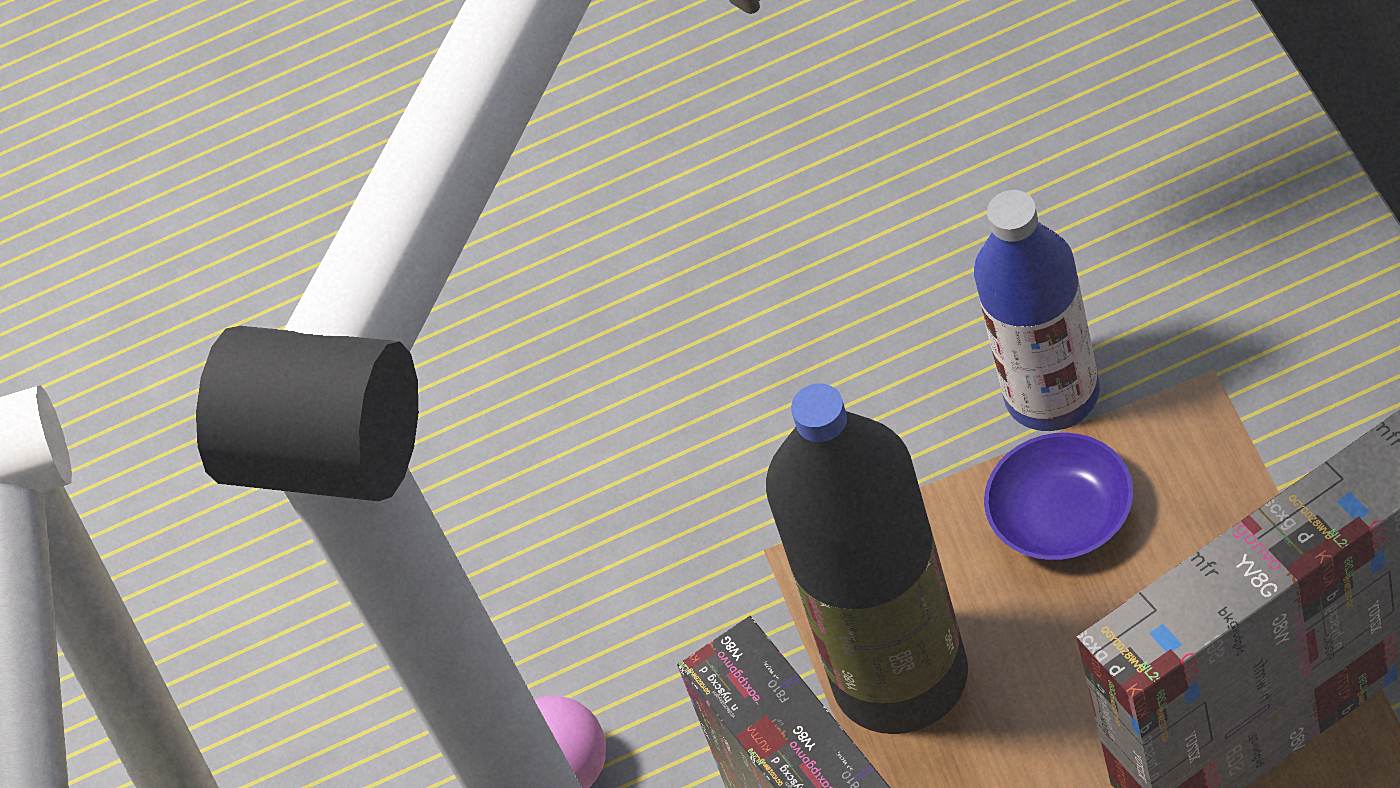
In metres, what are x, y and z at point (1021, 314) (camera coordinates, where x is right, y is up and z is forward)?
(0.202, 0.050, 2.584)

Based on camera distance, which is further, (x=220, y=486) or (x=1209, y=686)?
(x=220, y=486)

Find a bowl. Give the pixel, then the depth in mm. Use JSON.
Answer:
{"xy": [1058, 496], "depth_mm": 2660}

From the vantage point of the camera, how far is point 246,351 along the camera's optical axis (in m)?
1.867

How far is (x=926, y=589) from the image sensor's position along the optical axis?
2484 millimetres

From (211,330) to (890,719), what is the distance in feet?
1.973

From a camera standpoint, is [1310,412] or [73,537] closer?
[73,537]

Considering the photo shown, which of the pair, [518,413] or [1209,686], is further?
[518,413]

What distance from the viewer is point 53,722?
221.7 cm

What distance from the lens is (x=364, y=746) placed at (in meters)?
2.661

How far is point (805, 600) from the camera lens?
249.3 cm

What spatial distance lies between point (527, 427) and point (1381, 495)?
63.5 cm

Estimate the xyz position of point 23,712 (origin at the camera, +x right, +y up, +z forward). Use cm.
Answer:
(-36.2, -17.1, 220.8)

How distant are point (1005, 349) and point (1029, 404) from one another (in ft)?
0.195

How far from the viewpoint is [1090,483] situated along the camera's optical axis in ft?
8.727

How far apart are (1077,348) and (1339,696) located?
0.287m

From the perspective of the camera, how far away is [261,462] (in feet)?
6.112

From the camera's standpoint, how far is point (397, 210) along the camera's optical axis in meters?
1.946
